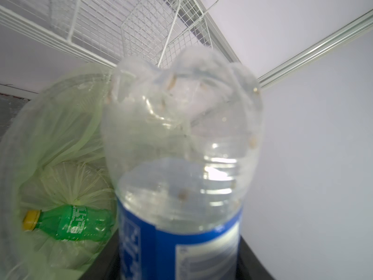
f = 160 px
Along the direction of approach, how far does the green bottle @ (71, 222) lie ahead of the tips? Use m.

0.135m

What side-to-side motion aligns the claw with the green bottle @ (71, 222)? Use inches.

7.4in to the left

